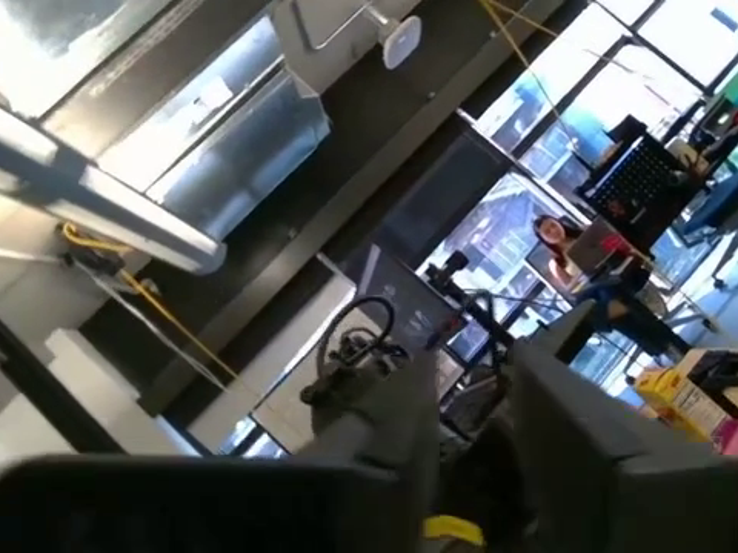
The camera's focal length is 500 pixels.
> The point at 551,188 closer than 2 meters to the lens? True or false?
False
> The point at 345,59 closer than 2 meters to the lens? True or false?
False
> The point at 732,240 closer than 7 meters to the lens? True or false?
True
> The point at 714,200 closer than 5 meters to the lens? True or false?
True
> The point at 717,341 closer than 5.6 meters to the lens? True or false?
True
